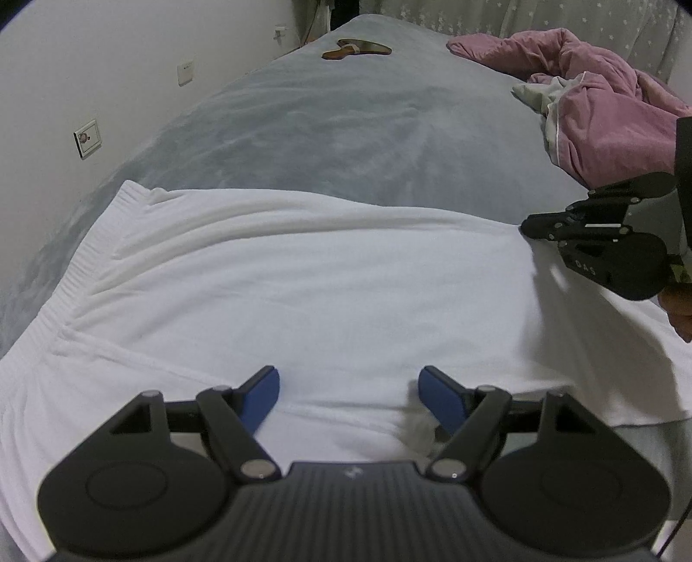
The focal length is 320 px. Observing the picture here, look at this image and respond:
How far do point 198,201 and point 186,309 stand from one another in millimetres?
87

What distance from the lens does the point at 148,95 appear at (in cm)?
78.0

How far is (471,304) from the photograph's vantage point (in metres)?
0.192

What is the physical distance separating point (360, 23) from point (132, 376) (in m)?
1.226

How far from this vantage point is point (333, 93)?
1.182 feet

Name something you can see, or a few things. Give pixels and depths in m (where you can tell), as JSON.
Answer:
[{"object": "plain white garment", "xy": [303, 276], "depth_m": 0.187}, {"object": "mottled grey bed", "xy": [346, 129], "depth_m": 0.301}, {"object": "crumpled pink garment", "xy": [606, 116]}]

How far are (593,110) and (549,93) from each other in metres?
0.206

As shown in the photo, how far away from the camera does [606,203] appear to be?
183 mm

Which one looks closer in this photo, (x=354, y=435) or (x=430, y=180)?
(x=354, y=435)

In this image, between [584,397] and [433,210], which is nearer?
[584,397]

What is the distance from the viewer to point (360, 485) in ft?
0.181

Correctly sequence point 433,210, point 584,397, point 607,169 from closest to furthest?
point 584,397
point 433,210
point 607,169

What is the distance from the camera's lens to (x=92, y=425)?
0.373 ft

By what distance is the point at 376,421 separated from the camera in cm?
14.7

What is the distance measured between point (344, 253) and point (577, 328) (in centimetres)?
17.5

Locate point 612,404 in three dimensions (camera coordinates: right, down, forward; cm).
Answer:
(17.9, 7.6, 16.0)

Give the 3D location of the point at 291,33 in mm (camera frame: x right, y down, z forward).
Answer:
(-409, -1718, 1563)

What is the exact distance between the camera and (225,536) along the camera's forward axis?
0.039 meters
